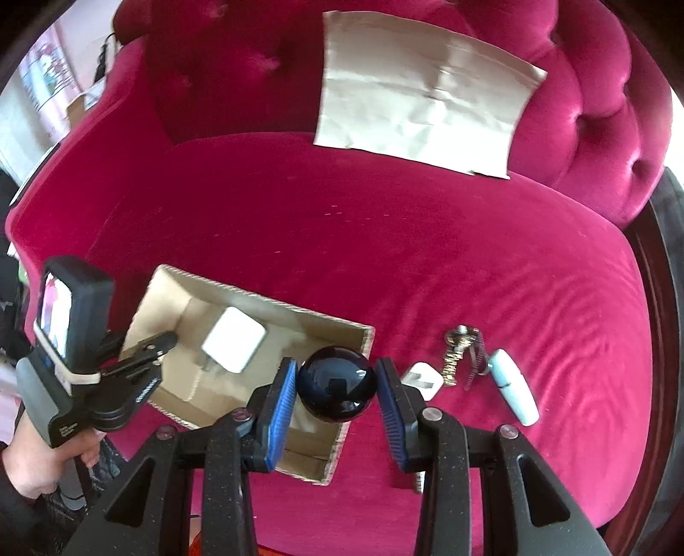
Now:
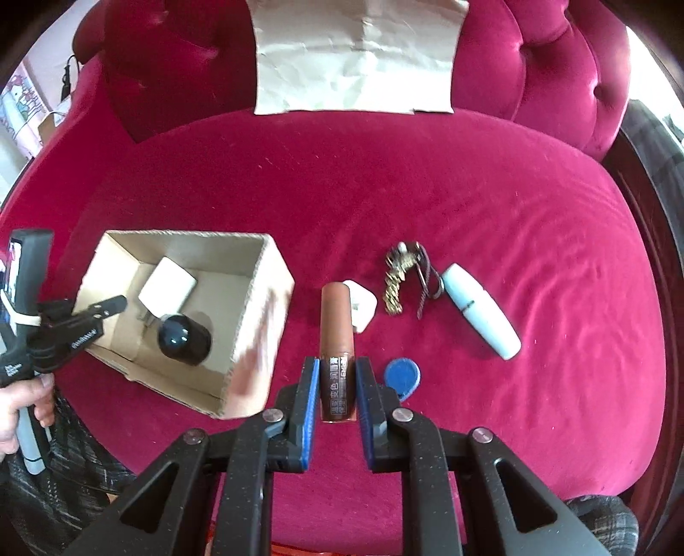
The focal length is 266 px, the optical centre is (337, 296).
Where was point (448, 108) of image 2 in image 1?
[504, 174]
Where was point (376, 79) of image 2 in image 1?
[442, 132]
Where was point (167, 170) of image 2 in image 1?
[216, 189]
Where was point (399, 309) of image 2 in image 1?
[453, 383]
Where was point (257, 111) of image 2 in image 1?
[317, 141]
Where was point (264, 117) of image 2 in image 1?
[324, 150]
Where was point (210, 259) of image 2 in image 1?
[287, 321]
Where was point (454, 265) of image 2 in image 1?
[500, 350]
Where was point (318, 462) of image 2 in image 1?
[374, 501]
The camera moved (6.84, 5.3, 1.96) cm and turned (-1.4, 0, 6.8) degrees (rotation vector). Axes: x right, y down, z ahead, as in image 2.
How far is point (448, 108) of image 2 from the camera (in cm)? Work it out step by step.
Match in image 1: (504, 174)
Lens distortion: too large to triangulate
Depth by eye ≈ 30.0 cm
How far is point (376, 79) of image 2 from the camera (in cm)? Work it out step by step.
Match in image 1: (442, 132)
Lens distortion: too large to triangulate
Depth by eye ≈ 29.7 cm
